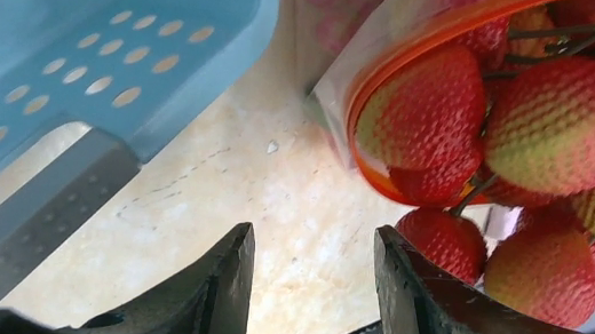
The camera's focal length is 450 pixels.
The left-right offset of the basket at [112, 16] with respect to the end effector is 75 millimeters to the left.
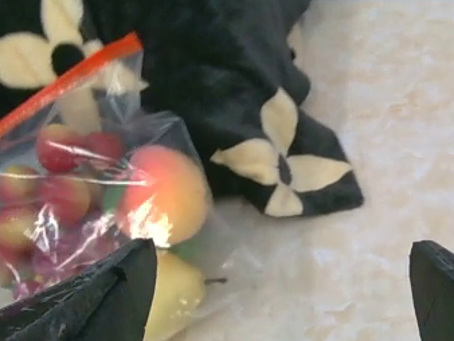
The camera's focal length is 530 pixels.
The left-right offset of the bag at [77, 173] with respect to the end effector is 163 millimeters to the left.
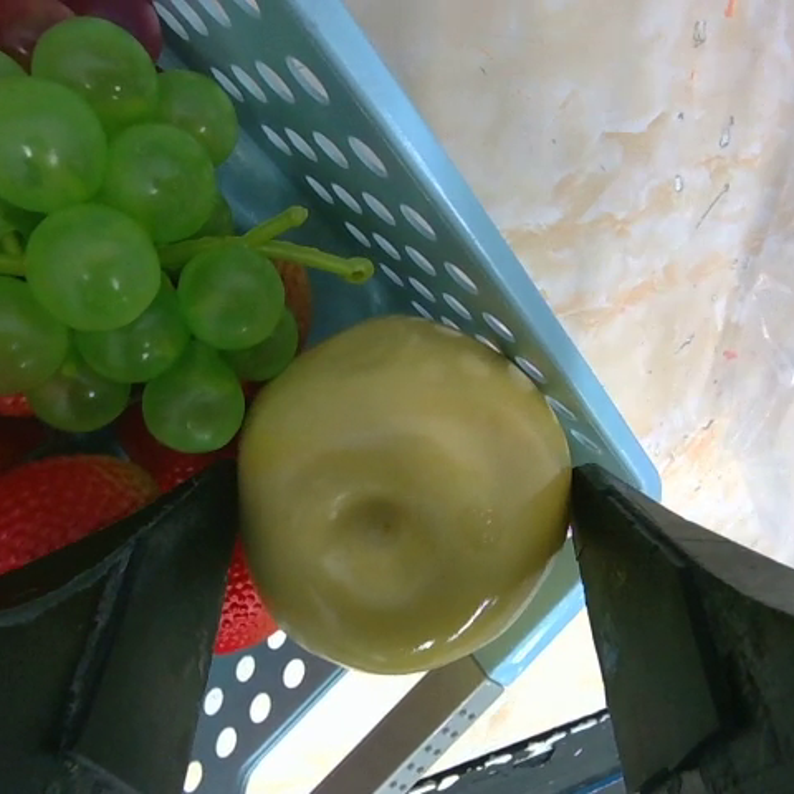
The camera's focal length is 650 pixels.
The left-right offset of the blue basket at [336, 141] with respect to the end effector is 12 millimeters to the left.
